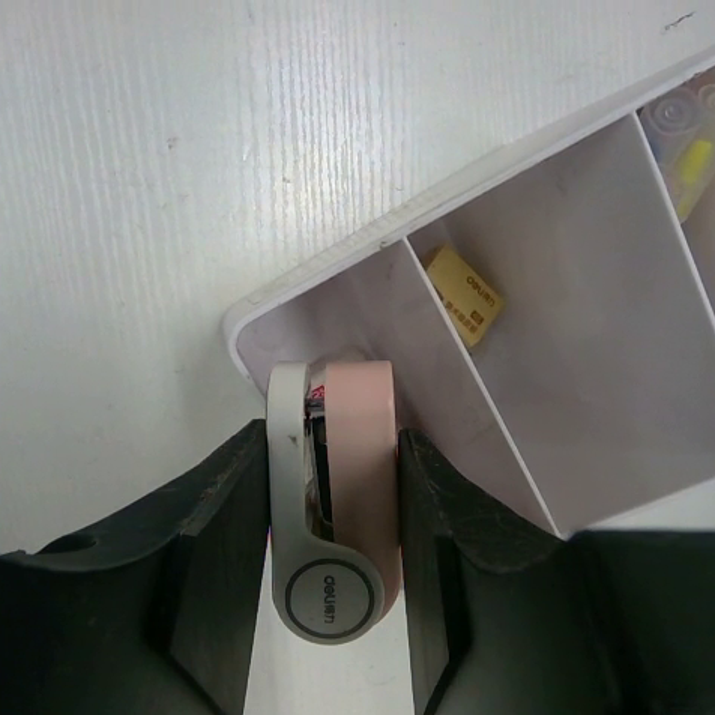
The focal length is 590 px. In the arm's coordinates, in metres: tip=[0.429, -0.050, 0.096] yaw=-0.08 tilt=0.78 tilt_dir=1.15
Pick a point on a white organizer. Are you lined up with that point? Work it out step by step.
White organizer: pixel (657, 353)
Going straight down, the gripper lands at: (334, 436)
Gap right in the picture ≈ 0.085 m
Gap up in the picture ≈ 0.021 m
Picture right, in the arm's axes = (cos(yaw), sin(yaw)) = (cos(-0.08), sin(-0.08)) = (0.997, -0.080)
Picture up, in the arm's axes = (-sin(yaw), cos(yaw)) = (0.080, 0.997)
Move = gap right · picture right + gap up · picture up = 0.085 · (0.997, -0.080) + 0.021 · (0.080, 0.997) = (0.086, 0.014) m
Goal = tip + move = (0.429, -0.050) + (0.086, 0.014) = (0.515, -0.036) m
Length of the move = √(0.086² + 0.014²) = 0.087 m
Lined up (within 0.02 m)? 0.087 ≥ 0.02, so no
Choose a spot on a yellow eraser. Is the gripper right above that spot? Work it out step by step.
Yellow eraser: pixel (470, 301)
Going straight down, the gripper lands at: (334, 436)
Gap right in the picture ≈ 0.065 m
Gap up in the picture ≈ 0.032 m
Picture right, in the arm's axes = (cos(yaw), sin(yaw)) = (cos(-0.08), sin(-0.08)) = (0.997, -0.080)
Picture up, in the arm's axes = (-sin(yaw), cos(yaw)) = (0.080, 0.997)
Move = gap right · picture right + gap up · picture up = 0.065 · (0.997, -0.080) + 0.032 · (0.080, 0.997) = (0.067, 0.027) m
Goal = tip + move = (0.429, -0.050) + (0.067, 0.027) = (0.496, -0.023) m
Length of the move = √(0.067² + 0.027²) = 0.072 m
Lined up (within 0.02 m)? 0.072 ≥ 0.02, so no
